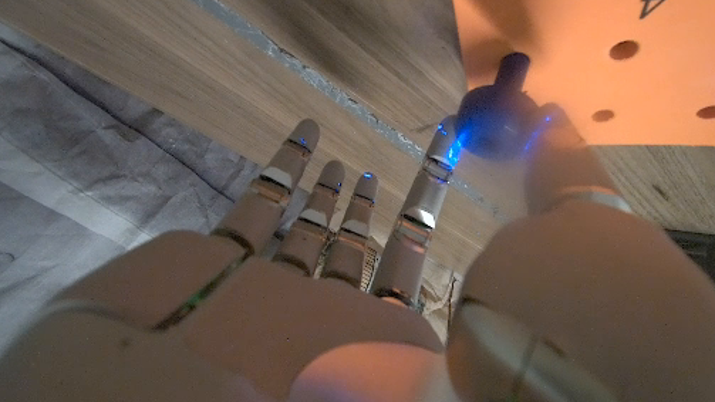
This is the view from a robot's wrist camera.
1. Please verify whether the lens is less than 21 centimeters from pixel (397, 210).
No
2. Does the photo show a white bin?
No
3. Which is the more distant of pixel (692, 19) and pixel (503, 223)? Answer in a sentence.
I'd go with pixel (503, 223).
